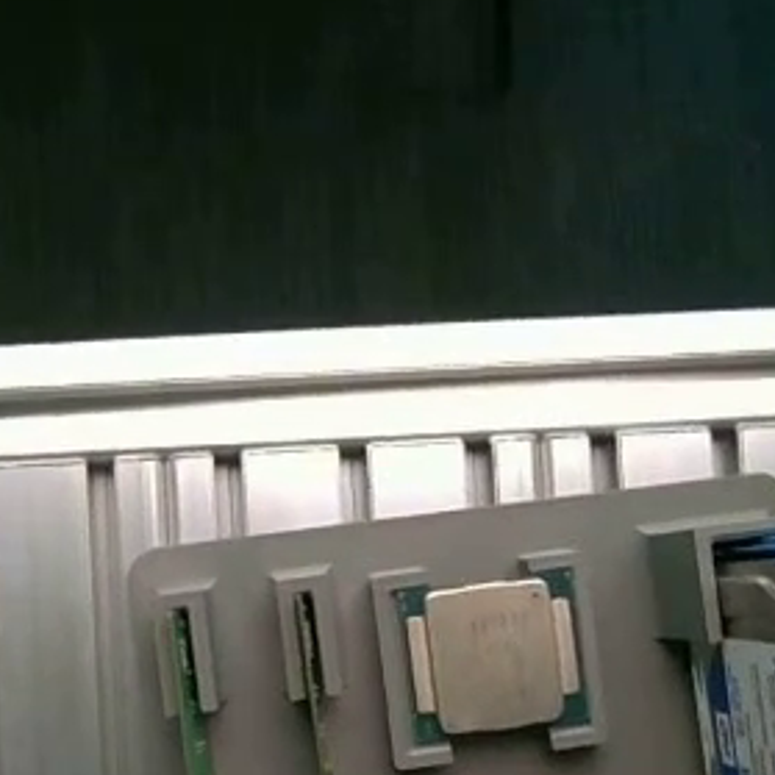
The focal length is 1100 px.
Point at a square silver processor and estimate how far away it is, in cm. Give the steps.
Pixel: (493, 631)
Edge pixels: (486, 584), (504, 730)
Apparent span = √((504 − 486)² + (730 − 584)²) = 147 px
True span ≈ 4.4 cm
Depth = focal length × true span ÷ apparent span = 1100 × 4.4 ÷ 147 = 32.9 cm
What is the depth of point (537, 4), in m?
1.251
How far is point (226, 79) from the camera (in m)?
1.223
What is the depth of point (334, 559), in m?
0.339
